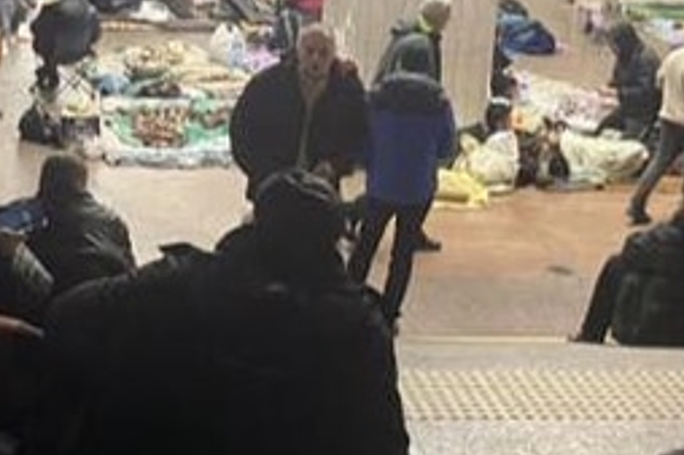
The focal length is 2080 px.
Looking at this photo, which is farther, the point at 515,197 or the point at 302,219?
the point at 515,197

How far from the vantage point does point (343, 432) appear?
3.80 metres

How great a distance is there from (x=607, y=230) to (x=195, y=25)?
22.3 ft

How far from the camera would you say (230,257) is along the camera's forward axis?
3852 mm

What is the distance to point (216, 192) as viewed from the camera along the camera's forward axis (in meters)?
12.5

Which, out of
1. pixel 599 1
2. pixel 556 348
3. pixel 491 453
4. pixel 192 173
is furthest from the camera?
pixel 599 1

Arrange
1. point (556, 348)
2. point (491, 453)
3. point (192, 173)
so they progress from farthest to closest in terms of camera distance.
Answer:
point (192, 173) → point (556, 348) → point (491, 453)

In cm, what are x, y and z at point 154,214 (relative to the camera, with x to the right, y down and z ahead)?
(-106, -8, 1185)

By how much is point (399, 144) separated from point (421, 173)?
181mm

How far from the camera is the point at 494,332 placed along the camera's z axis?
1000 centimetres

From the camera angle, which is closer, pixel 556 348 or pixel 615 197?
pixel 556 348

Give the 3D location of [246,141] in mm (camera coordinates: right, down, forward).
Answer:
(-425, -382, 9277)

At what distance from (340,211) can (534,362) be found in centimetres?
420

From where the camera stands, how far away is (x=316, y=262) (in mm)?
3831

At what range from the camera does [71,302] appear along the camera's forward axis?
3.91 meters

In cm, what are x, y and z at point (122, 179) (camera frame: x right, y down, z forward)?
(-135, -30, 1281)

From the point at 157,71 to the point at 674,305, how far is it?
24.2 feet

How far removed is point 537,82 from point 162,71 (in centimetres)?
317

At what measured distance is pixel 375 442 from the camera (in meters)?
3.83

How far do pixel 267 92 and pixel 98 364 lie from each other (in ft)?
18.0

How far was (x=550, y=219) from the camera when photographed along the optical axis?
40.9 feet

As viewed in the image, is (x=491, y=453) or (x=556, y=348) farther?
(x=556, y=348)

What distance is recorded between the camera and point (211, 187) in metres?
12.7
